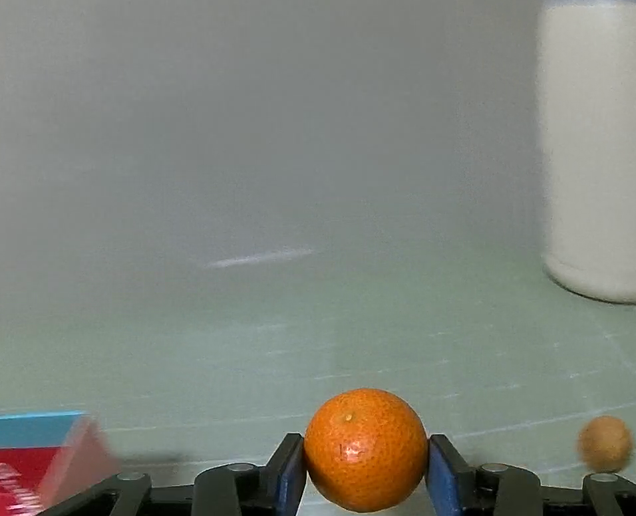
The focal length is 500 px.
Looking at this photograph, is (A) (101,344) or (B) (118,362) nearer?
(B) (118,362)

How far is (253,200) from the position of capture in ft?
1.502

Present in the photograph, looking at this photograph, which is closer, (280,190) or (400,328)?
(400,328)

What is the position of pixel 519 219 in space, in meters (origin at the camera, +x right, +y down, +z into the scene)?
(0.184, -0.039, 0.431)

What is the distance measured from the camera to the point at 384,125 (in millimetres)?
420

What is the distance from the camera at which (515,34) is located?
1.235ft

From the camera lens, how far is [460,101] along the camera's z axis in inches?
15.91

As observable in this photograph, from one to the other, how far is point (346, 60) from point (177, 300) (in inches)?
10.83

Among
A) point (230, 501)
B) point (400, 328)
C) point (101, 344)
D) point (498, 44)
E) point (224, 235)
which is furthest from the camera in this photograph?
point (224, 235)

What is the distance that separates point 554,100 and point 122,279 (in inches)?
17.18

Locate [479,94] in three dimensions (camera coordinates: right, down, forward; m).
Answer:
(0.135, -0.144, 0.400)

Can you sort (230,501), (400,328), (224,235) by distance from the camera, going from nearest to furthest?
(230,501) < (400,328) < (224,235)

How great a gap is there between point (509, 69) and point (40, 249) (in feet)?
1.670

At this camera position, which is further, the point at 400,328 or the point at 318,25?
the point at 318,25

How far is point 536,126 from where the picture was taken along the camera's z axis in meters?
0.400

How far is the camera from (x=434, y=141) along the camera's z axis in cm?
41.9

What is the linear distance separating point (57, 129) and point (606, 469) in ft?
1.751

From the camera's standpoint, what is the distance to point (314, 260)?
0.471 meters

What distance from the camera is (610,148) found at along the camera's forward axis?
0.908 ft

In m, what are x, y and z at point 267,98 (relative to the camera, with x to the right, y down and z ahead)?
(-0.046, -0.142, 0.424)

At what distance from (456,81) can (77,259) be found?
418mm

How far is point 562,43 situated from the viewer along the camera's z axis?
0.282 meters

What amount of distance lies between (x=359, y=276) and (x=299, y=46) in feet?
0.695
